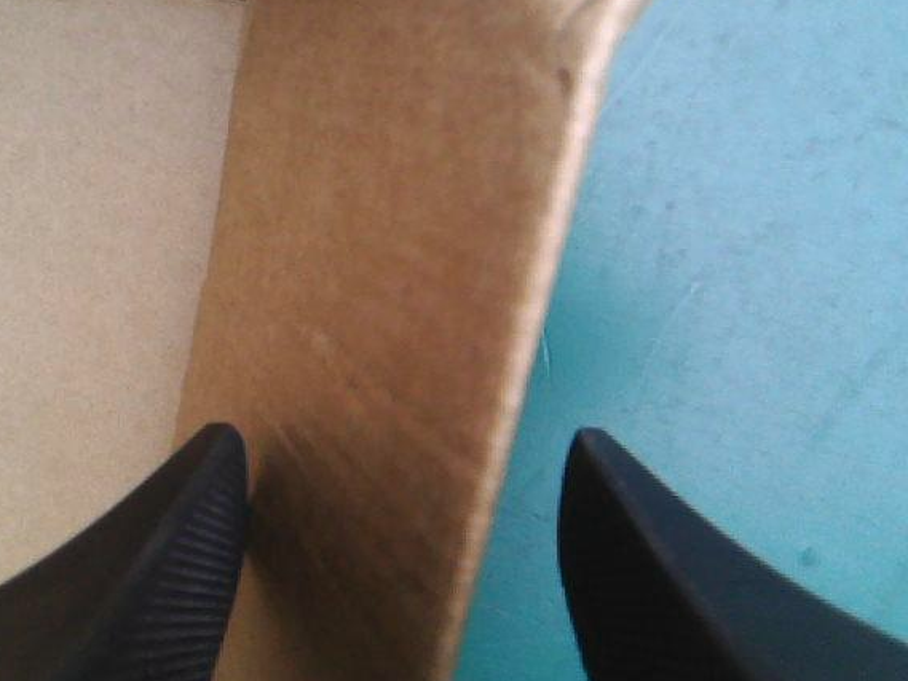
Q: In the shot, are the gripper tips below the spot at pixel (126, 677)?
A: No.
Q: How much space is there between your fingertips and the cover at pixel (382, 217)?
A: 1.7 inches.
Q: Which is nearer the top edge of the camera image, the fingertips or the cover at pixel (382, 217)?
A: The cover at pixel (382, 217).
